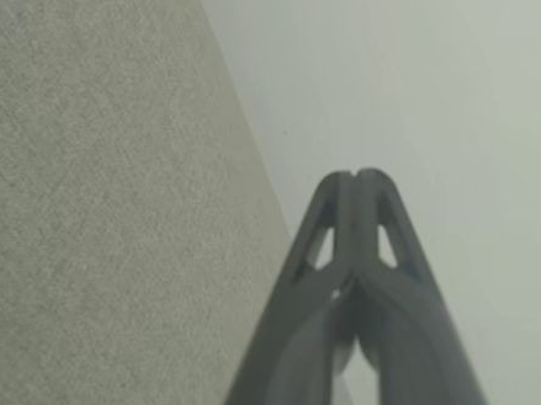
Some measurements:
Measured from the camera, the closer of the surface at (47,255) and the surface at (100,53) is the surface at (47,255).
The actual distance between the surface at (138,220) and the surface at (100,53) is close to 0.057m.
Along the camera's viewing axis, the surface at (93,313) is 0.192m out.
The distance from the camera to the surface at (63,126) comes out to 0.188m.
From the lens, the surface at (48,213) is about 0.179m away.
